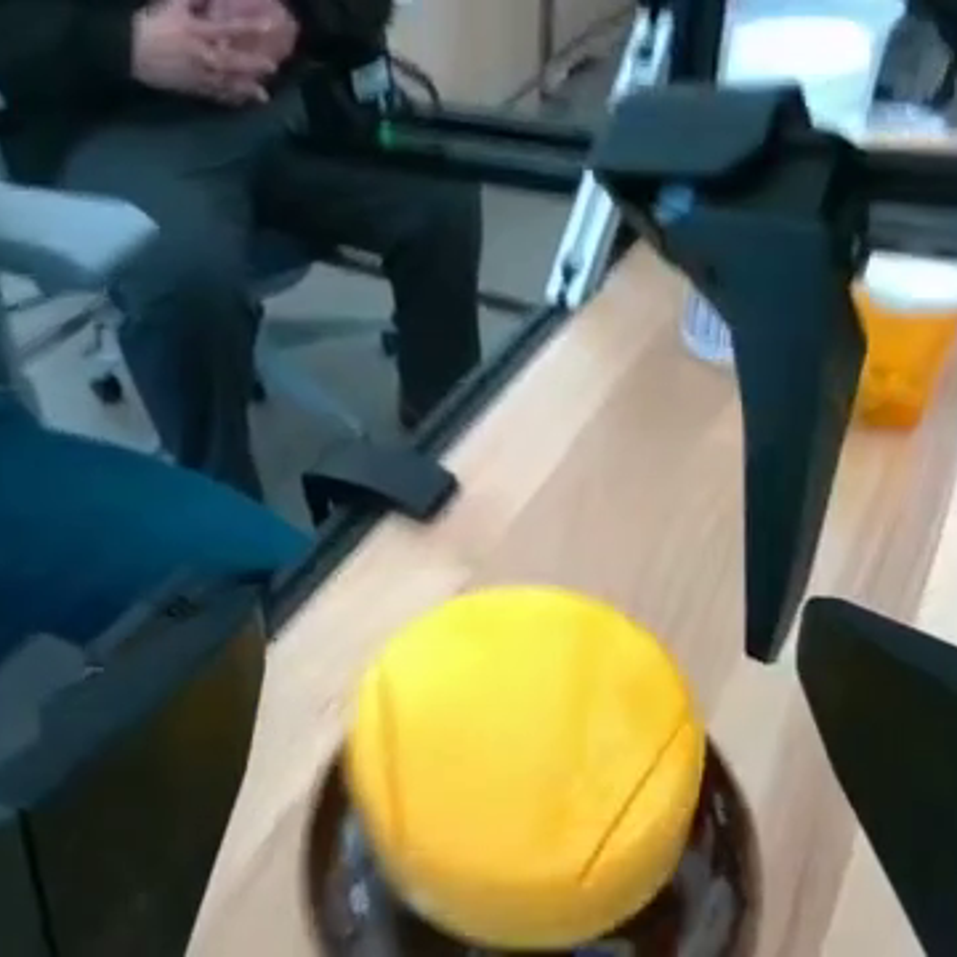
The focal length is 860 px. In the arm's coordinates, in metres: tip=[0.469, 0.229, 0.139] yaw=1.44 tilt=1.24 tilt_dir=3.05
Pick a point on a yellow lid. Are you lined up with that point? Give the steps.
Yellow lid: at (525, 753)
Spot straight below the gripper: (533, 669)
Gap right in the picture: about -0.001 m
Gap up in the picture: about -0.012 m
Picture right, in the arm's axes = (cos(yaw), sin(yaw)) = (cos(1.44), sin(1.44)) = (0.130, 0.991)
Picture up, in the arm's axes = (-sin(yaw), cos(yaw)) = (-0.991, 0.130)
Move = gap right * picture right + gap up * picture up = -0.001 * (0.130, 0.991) + (-0.012) * (-0.991, 0.130) = (0.012, -0.003) m
Goal = tip + move = (0.469, 0.229) + (0.012, -0.003) = (0.481, 0.226) m
Distance to move = sqrt(0.012^2 + (-0.003)^2) = 0.012 m
Lined up (within 0.02 m)? 0.012 < 0.02, so yes
